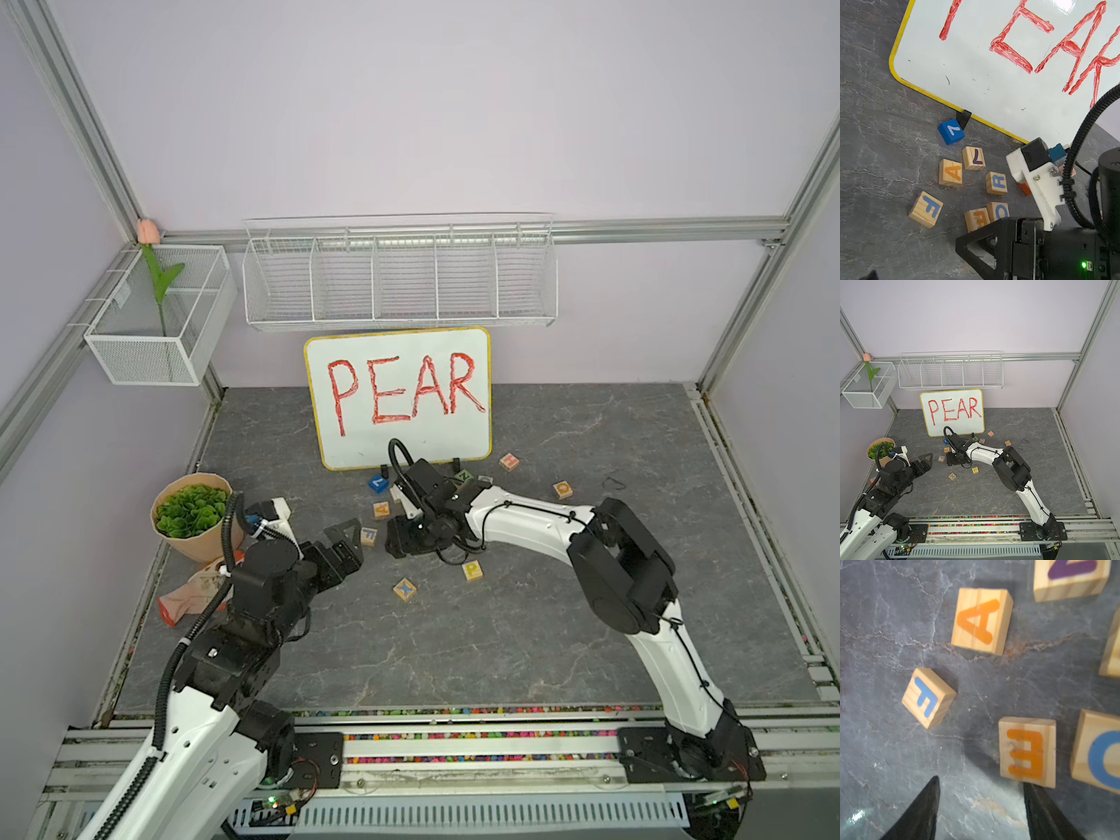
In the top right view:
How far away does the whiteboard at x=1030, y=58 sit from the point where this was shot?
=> Seen from the camera, the whiteboard at x=1030, y=58 lies at a depth of 36.7 cm.
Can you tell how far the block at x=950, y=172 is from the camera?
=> From where the picture was taken, the block at x=950, y=172 is about 32.4 cm away.
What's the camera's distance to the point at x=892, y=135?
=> In this image, the depth of the point at x=892, y=135 is roughly 31.8 cm.
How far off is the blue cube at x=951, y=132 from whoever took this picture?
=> The image puts the blue cube at x=951, y=132 at a depth of 35.8 cm.
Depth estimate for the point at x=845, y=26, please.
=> The point at x=845, y=26 sits 35.6 cm from the camera.
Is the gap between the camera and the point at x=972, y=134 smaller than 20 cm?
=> no
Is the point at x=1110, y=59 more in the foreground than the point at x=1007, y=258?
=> no
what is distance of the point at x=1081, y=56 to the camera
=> Measured from the camera, the point at x=1081, y=56 is 38.2 cm away.
